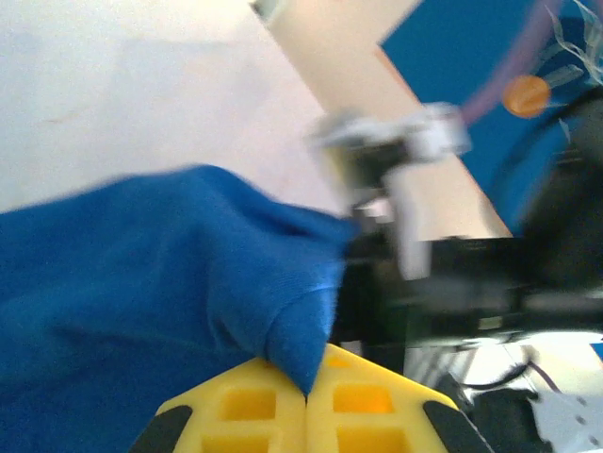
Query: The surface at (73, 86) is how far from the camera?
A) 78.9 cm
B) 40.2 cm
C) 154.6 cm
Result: B
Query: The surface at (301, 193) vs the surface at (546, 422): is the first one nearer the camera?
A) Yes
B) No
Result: B
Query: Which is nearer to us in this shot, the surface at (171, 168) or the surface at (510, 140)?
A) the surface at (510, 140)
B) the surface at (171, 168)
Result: B
